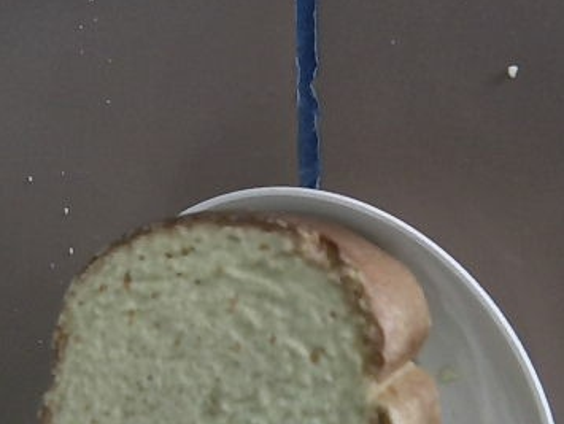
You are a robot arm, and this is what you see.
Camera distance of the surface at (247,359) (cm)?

Close to 16 cm.

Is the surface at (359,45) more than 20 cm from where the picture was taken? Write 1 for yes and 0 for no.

1

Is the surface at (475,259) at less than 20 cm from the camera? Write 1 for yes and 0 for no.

0

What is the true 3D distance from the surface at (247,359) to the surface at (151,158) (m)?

0.18 m or so.

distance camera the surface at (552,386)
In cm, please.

24 cm, roughly.

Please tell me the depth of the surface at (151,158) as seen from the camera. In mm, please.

Roughly 328 mm from the viewpoint.

